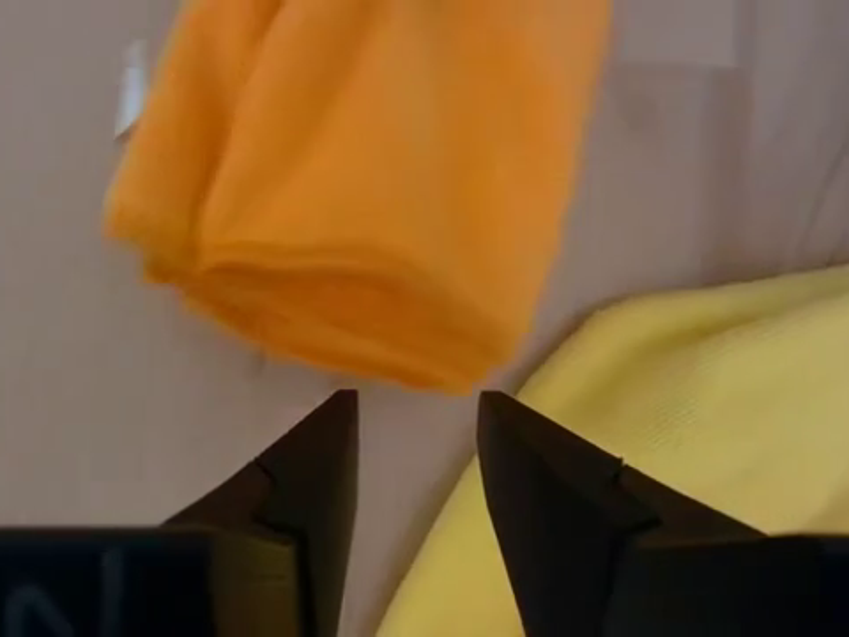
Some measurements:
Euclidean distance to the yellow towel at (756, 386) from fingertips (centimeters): 11.0
